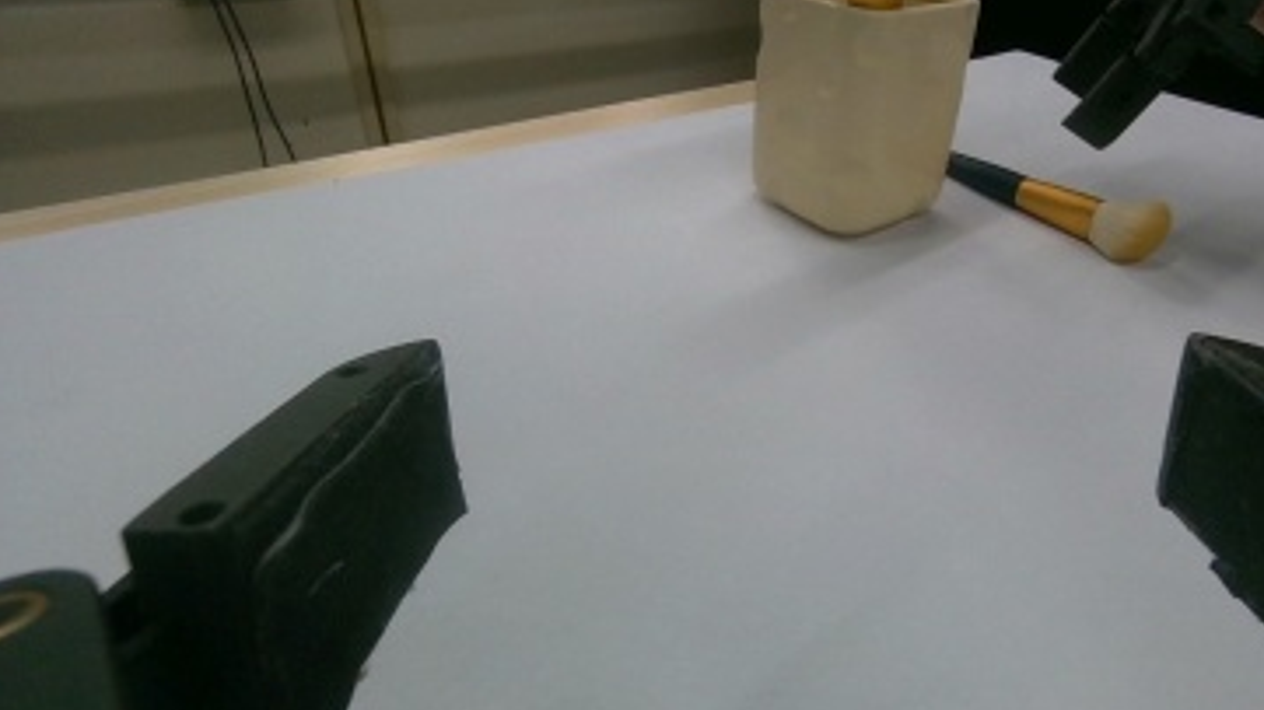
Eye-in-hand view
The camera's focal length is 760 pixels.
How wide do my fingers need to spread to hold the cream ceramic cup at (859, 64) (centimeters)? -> 9.7cm
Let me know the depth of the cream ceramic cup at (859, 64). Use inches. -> 12.8in
